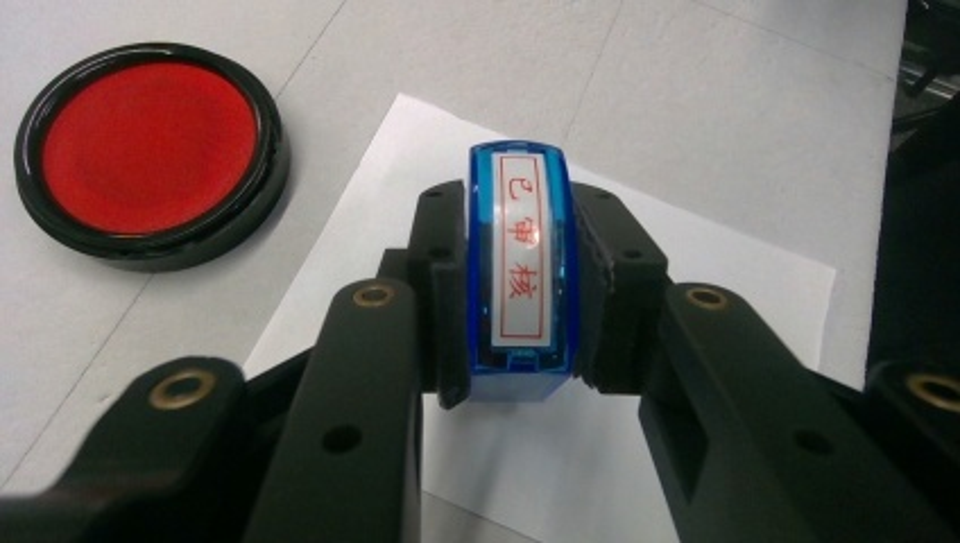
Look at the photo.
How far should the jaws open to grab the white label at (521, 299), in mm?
Edge to edge, the white label at (521, 299) spans 11 mm.
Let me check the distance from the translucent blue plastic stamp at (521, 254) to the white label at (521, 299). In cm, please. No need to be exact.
Taking depth into account, the translucent blue plastic stamp at (521, 254) and the white label at (521, 299) are 1 cm apart.
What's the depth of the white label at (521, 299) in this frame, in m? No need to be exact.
The camera sees the white label at (521, 299) at a depth of 0.10 m.
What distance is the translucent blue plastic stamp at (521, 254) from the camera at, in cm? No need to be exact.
The translucent blue plastic stamp at (521, 254) is at a depth of 10 cm.
